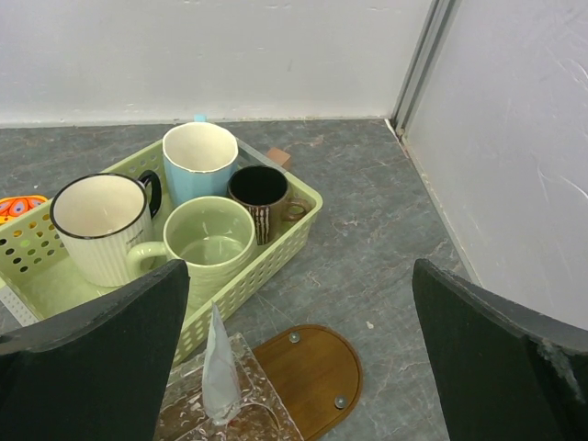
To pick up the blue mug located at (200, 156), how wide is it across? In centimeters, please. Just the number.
8.5
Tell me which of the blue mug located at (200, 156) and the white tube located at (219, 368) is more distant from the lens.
blue mug
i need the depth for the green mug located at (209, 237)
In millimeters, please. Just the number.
472
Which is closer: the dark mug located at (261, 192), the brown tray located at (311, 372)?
brown tray
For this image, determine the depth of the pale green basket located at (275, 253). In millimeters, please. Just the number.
420
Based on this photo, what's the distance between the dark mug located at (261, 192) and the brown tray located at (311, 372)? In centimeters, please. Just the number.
20.7
